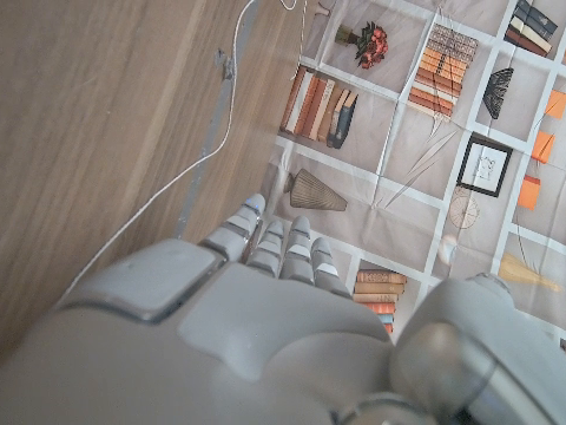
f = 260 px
> Depth check: which is nearer the camera, the point at <166, 216> or the point at <419, 154>?
(A) the point at <166, 216>
(B) the point at <419, 154>
(A)
> Depth check: which is nearer the camera, the point at <522, 89> or the point at <145, 83>?
(A) the point at <145, 83>
(B) the point at <522, 89>
(A)
> Depth check: which is nearer the camera, the point at <285, 23> or the point at <195, 151>?
(A) the point at <285, 23>
(B) the point at <195, 151>
(B)
> Estimate the camera's range to the point at <226, 83>.
(A) 11.1 inches
(B) 5.7 inches
(A)
> Taking depth into account, what's the distance between the point at <419, 154> and the point at <166, 216>?
(A) 59.9 inches
(B) 34.3 inches
(C) 19.7 inches
(D) 11.3 inches
(C)
> The point at <522, 89> and the point at <226, 83>: distance?
(A) 50.2 inches
(B) 25.2 inches
(B)
> How far are the point at <285, 23> and the point at <195, 151> from each other?
(A) 10.7 inches
(B) 5.9 inches
(C) 19.2 inches
(A)
